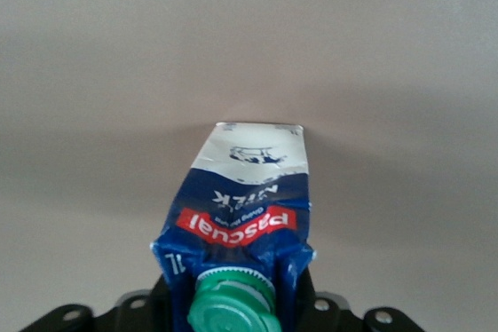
<question>From fingertips to the green cap seen at (234,316), what's the distance? Tell me briefly.</question>
<answer>Measured at the fingertips, my distance to the green cap seen at (234,316) is 0.046 m.</answer>
